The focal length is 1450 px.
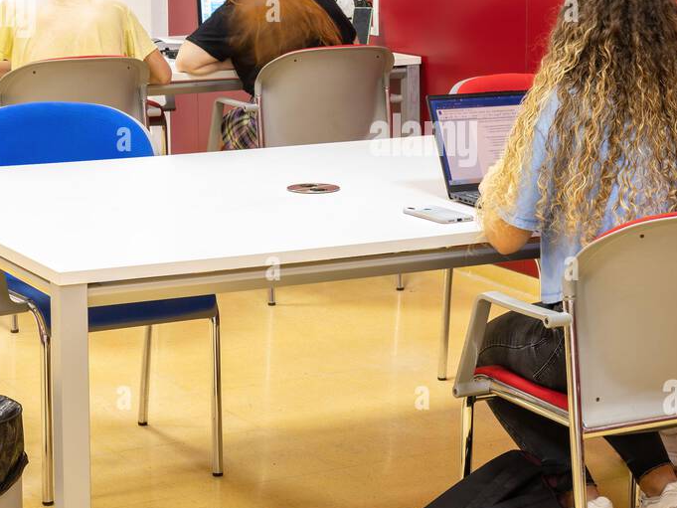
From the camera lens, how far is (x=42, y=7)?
15.7 feet

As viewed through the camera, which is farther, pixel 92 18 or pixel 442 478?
pixel 92 18

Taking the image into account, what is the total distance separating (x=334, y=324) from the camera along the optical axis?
15.9 ft

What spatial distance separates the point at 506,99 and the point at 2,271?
121cm

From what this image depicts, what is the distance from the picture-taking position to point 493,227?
2.75m

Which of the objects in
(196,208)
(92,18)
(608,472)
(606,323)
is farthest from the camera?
(92,18)

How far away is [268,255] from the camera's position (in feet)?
8.56

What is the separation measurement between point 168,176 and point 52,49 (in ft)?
5.41

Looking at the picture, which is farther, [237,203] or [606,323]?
[237,203]

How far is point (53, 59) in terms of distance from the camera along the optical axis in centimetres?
451

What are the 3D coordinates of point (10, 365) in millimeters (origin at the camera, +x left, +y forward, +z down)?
(964, 4368, 326)

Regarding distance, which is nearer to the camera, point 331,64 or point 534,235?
point 534,235

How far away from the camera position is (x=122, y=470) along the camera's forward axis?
3588 millimetres

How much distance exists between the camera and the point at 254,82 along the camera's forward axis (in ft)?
16.4

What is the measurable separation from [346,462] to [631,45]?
4.75 feet

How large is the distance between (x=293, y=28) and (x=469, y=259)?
2352mm

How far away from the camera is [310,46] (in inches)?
201

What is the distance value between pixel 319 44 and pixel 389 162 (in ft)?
5.02

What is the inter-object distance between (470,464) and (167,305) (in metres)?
0.81

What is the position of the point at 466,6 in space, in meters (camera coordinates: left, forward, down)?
(-0.49, 5.47, -0.94)

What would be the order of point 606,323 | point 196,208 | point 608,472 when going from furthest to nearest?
point 608,472, point 196,208, point 606,323

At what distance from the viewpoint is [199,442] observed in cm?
377

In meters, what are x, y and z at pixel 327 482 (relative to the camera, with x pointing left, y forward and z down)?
(0.02, 3.50, 0.54)
